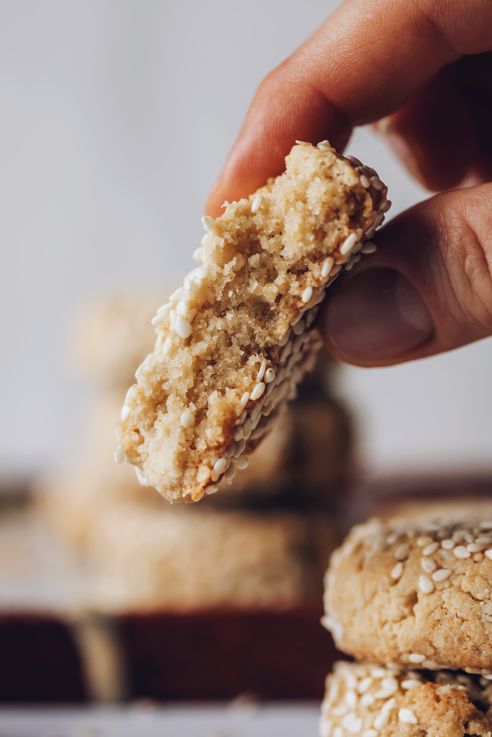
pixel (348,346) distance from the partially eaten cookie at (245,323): 2.5 centimetres
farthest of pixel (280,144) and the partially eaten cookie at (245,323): pixel (280,144)
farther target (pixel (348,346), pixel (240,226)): pixel (348,346)
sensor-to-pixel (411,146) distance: 17.8 centimetres
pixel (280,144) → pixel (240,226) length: 2.7 centimetres
